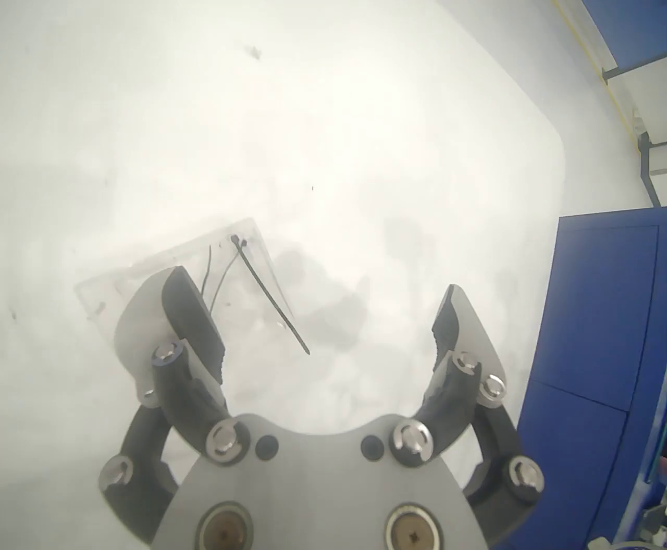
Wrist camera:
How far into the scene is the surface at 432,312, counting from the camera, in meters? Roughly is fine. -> ~0.27 m.
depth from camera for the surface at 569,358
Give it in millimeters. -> ~375 mm.
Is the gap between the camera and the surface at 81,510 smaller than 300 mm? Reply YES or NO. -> YES.
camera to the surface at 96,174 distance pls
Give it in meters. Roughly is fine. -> ~0.15 m.
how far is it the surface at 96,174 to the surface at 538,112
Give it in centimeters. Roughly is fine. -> ~53 cm.
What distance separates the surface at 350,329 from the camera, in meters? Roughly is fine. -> ~0.22 m.
